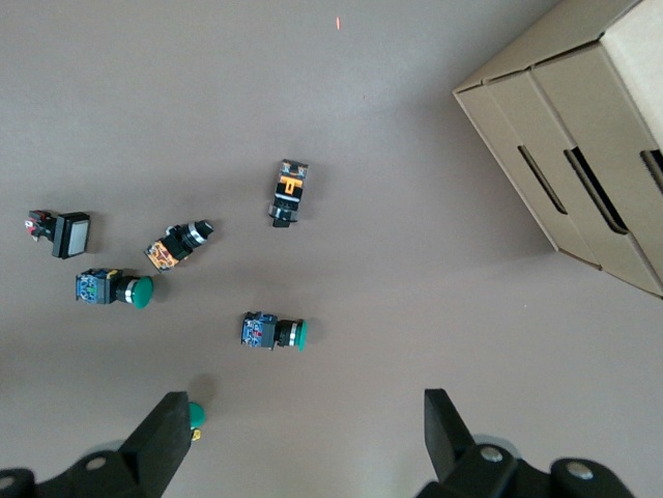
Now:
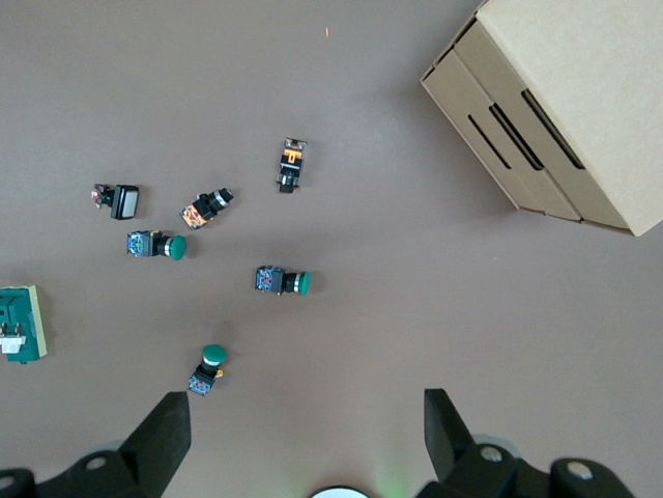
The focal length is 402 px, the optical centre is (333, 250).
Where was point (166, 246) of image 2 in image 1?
[127, 291]
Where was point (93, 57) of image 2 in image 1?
[18, 40]
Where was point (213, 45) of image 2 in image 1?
[187, 32]
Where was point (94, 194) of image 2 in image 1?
[29, 225]
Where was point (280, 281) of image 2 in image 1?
[272, 334]
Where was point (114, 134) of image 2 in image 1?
[54, 146]
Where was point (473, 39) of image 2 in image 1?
[579, 68]
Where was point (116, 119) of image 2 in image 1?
[56, 127]
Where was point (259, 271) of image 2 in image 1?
[246, 322]
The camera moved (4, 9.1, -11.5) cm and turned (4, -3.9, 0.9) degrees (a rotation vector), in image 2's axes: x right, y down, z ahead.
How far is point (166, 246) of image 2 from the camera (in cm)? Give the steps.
Same point in image 1: (127, 291)
Lens distortion: small
Without the rotation = (127, 291) rotated by (-4, 3.9, -0.9) degrees = (160, 321)
Parallax in y = 321 - 246 = 75 px
Pixels from centre = 321 - 250 = 71 px
Depth = (focal length * move down - pixels from centre * move ahead) / parallax = (402 * 9.1 - 71 * (-11.5)) / 75 = (3658.2 - (-816.5)) / 75 = 4474.7 / 75 = 59.7 cm
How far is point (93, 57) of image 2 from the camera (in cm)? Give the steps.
Same point in image 1: (18, 40)
Lens distortion: small
Without the rotation = (18, 40) rotated by (-4, 3.9, -0.9) degrees = (66, 88)
Parallax in y = 88 - 57 = 31 px
Pixels from centre = 88 - 250 = -162 px
Depth = (focal length * move down - pixels from centre * move ahead) / parallax = (402 * 9.1 - (-162) * (-11.5)) / 31 = (3658.2 - 1863) / 31 = 1795.2 / 31 = 57.9 cm
